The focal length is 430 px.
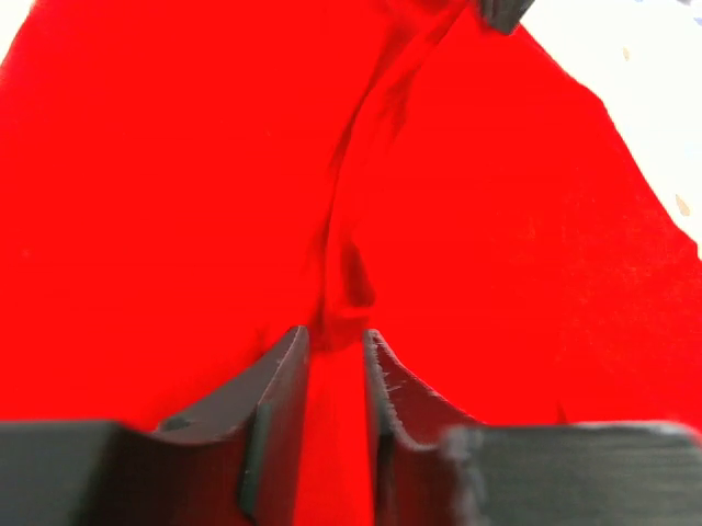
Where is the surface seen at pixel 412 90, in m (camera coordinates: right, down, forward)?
(0.029, -0.094, 0.227)

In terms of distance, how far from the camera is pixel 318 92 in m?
0.205

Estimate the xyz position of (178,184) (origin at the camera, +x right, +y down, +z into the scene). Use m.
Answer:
(-0.073, -0.033, 0.174)

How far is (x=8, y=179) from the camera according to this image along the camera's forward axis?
15.4 cm

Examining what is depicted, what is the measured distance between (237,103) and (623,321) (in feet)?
0.797

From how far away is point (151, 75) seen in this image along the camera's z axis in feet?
0.584

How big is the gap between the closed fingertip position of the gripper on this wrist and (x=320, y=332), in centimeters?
3.6

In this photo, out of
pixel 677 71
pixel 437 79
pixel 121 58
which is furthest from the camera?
pixel 677 71

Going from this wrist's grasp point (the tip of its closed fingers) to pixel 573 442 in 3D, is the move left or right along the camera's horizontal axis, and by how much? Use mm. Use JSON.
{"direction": "right", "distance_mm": 25}

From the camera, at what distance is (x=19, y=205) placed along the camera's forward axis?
0.154 metres

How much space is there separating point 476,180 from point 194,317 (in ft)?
0.515

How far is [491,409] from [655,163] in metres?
0.217

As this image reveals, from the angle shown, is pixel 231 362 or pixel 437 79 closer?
pixel 231 362

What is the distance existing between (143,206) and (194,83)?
59mm

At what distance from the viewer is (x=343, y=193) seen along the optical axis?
198 mm

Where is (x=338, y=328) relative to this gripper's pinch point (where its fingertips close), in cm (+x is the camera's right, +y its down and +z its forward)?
(0.0, 0.2, 3.7)

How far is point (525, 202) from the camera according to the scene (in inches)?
9.41

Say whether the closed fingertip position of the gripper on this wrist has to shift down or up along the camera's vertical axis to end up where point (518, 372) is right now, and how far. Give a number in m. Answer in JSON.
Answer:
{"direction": "down", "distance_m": 0.029}

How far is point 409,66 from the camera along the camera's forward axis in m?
0.228

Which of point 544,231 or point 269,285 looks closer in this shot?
point 269,285

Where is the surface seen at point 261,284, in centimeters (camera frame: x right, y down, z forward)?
(-4.0, 0.7, 17.8)

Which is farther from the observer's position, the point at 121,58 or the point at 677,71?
the point at 677,71

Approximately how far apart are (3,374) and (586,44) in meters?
0.368

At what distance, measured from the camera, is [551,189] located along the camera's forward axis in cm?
24.8

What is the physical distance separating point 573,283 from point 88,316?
0.237 m

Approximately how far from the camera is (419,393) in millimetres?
91

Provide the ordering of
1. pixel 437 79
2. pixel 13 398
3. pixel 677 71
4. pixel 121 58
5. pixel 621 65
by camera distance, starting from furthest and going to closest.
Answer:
pixel 677 71 → pixel 621 65 → pixel 437 79 → pixel 121 58 → pixel 13 398
